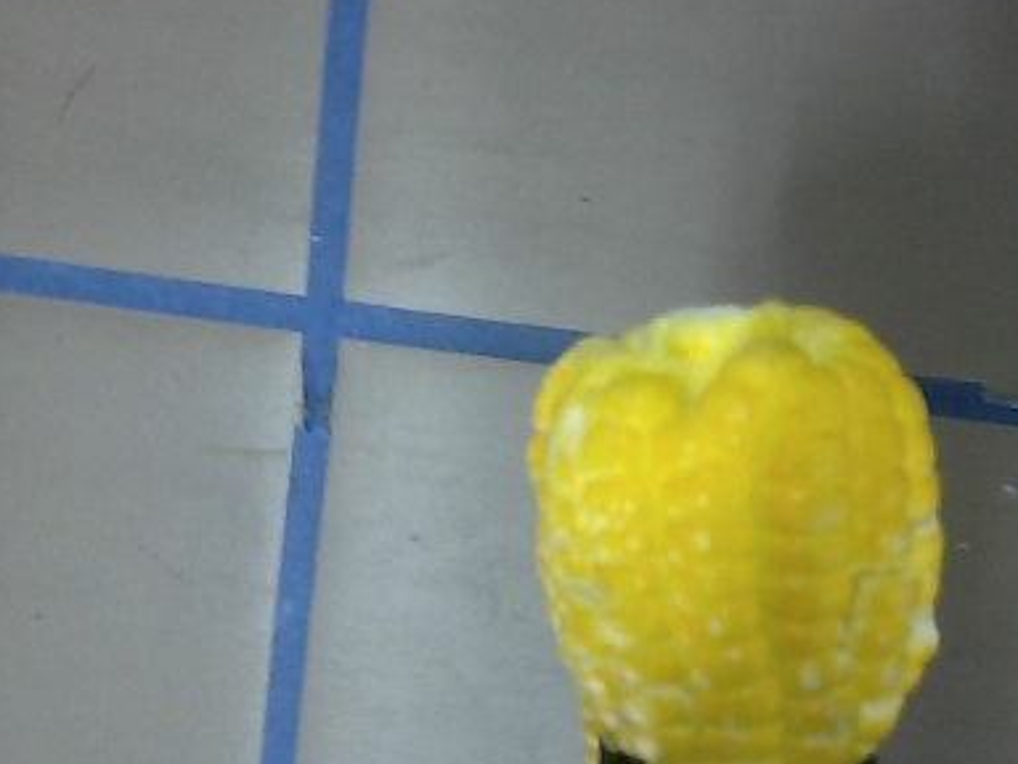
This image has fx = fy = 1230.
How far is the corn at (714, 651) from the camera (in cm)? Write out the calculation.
Physical size ≈ 4.7 cm
Opposite edges: (568, 667), (934, 628)
Size in pixels = √((934 - 568)² + (667 - 628)²) = 368 px
Depth = focal length × physical size / size in pixels = 1230 × 4.7 / 368 = 15.7 cm
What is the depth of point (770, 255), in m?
0.311
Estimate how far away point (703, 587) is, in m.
0.146
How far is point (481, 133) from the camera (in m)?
0.308
